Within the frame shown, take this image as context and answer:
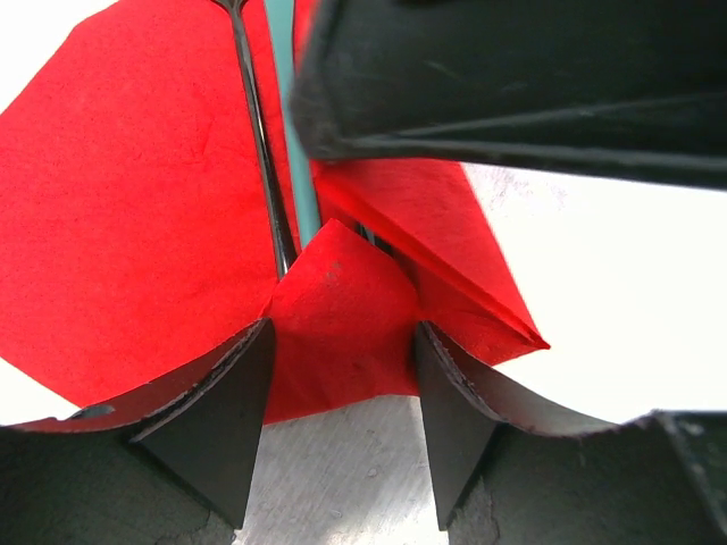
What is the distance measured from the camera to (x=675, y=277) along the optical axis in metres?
0.188

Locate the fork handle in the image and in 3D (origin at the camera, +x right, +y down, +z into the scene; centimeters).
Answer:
(261, 148), at (-3.5, -4.6, 15.9)

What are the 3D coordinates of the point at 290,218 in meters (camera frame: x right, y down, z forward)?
(-0.025, -0.021, 0.158)

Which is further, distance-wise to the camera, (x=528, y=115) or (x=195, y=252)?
(x=195, y=252)

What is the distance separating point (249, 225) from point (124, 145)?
0.167ft

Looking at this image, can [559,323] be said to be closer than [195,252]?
No

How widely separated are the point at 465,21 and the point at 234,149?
119 millimetres

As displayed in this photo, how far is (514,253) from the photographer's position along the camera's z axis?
17.6 centimetres

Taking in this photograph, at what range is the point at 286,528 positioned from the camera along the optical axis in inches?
5.69

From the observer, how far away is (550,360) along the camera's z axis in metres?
0.171

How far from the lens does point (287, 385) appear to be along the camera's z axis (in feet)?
0.490

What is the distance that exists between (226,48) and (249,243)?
0.249ft

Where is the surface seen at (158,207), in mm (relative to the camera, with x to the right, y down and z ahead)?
(-70, -24, 153)

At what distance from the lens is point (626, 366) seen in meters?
0.177

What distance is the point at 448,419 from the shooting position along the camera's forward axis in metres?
0.095

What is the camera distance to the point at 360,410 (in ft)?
0.509

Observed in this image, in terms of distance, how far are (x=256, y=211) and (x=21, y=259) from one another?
0.076m

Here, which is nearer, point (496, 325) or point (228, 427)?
point (228, 427)
